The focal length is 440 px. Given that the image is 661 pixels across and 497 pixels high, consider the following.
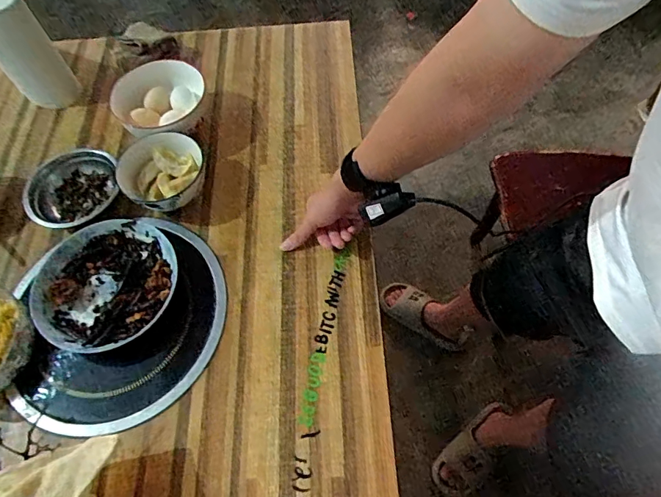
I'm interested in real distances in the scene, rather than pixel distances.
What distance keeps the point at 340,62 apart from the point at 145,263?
1.683 feet

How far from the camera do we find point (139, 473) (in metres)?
0.52

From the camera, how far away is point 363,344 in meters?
0.58

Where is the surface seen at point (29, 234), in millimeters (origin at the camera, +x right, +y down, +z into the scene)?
(-476, -23, 699)

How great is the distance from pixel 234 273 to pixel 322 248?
0.439 feet

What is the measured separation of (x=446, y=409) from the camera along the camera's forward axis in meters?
1.30

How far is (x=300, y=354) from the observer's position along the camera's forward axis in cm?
58.4

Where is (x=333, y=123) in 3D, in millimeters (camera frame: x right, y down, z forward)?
(5, -218, 775)

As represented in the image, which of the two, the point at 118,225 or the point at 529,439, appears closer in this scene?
the point at 118,225

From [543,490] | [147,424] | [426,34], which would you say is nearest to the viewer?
[147,424]

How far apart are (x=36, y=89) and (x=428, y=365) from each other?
1.18 metres

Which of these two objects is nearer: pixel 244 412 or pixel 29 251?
pixel 244 412

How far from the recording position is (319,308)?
0.62 m

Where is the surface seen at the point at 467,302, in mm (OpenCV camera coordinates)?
(399, 157, 1290)

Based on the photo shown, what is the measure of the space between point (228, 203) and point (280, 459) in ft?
1.25

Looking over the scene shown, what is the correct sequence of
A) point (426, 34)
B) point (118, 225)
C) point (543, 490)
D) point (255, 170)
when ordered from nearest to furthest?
point (118, 225), point (255, 170), point (543, 490), point (426, 34)

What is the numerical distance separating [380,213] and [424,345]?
2.926ft

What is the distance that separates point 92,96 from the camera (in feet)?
2.87

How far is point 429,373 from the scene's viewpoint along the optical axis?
1.33 meters

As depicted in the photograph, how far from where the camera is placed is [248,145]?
2.508ft

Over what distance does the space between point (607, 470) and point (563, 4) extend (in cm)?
90.1

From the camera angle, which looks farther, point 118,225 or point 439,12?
point 439,12

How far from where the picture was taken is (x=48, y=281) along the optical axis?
0.64m
